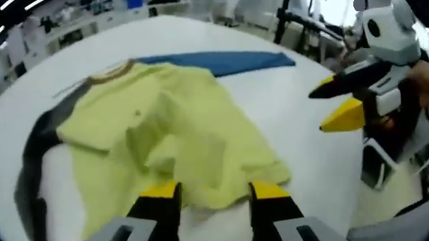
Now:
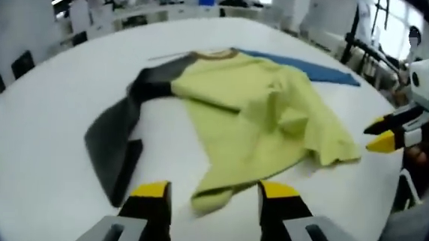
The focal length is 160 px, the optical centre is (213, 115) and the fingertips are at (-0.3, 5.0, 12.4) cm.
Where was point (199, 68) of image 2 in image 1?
[89, 99]
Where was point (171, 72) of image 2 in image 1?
[64, 111]
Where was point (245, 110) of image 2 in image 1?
[112, 149]
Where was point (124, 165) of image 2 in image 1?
[34, 226]
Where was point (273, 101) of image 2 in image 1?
[132, 137]
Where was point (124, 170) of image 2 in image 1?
[36, 230]
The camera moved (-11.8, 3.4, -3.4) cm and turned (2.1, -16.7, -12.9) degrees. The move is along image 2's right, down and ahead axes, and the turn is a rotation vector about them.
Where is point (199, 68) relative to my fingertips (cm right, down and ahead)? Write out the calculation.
Match in image 1: (89, 99)
Lens distortion: too large to triangulate
Estimated depth: about 31.9 cm
Right of the camera: about -2.7 cm
Down from the camera: about -9.8 cm
Offset = (right, down, depth) - fingertips = (-2.7, -9.8, 31.9) - (-0.3, 5.0, 12.4) = (-2.4, -14.8, 19.5) cm
Would closing now pinch that exact spot? no
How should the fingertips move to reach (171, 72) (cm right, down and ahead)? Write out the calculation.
Match in image 1: (64, 111)
Lens distortion: too large to triangulate
Estimated depth: about 30.4 cm
Right of the camera: about -8.3 cm
Down from the camera: about -8.8 cm
Offset = (right, down, depth) - fingertips = (-8.3, -8.8, 30.4) - (-0.3, 5.0, 12.4) = (-8.0, -13.8, 18.0) cm
Would closing now pinch that exact spot? no
